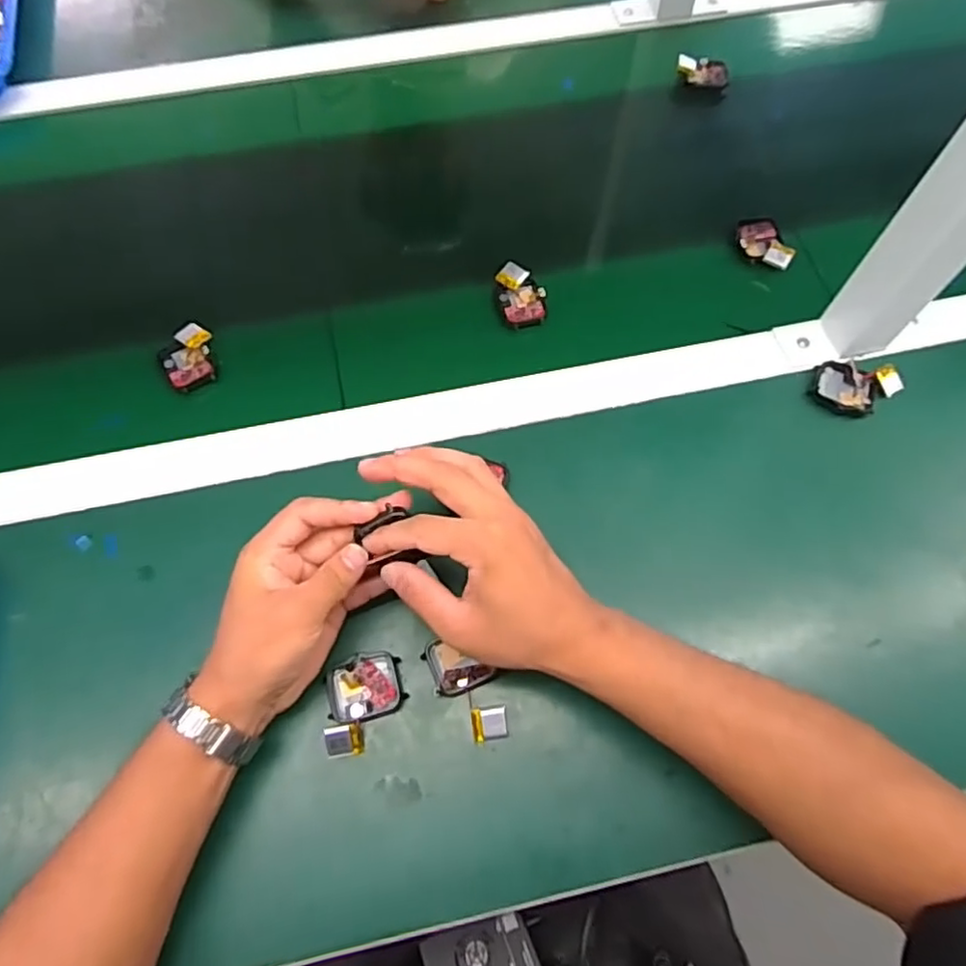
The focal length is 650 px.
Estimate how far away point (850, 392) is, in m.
0.483
